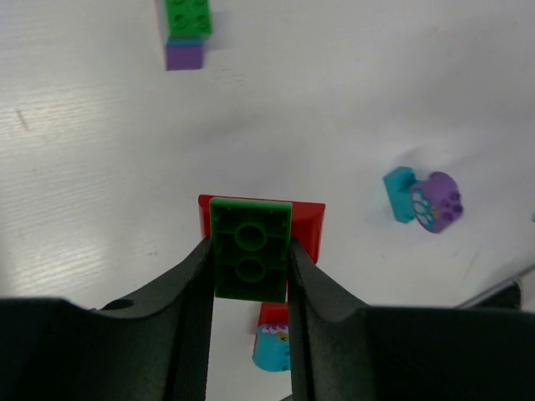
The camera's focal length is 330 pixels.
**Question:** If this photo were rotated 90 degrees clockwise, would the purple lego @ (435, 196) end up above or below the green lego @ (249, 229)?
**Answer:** Below

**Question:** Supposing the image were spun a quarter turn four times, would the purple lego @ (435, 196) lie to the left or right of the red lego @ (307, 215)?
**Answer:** Right

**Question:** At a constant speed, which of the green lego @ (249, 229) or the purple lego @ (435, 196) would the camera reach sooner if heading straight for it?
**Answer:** The green lego

